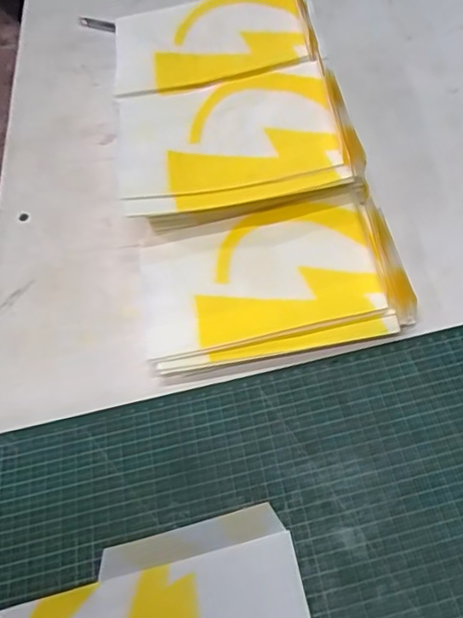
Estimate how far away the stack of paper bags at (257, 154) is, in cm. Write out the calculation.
Edge pixels: (118, 184), (358, 137)
Actual size ~ 20.7 cm
Size in pixels = sqrt((358 - 118)**2 + (184 - 137)**2) = 245 px
Focal length ~ 570 px
Distance = focal length * actual size / size in pixels = 570 * 20.7 / 245 = 48.2 cm
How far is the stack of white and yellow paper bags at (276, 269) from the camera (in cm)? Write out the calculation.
Edge pixels: (145, 323), (407, 276)
Actual size ~ 20.2 cm
Size in pixels = sqrt((407 - 145)**2 + (323 - 276)**2) = 266 px
Distance = focal length * actual size / size in pixels = 570 * 20.2 / 266 = 43.3 cm
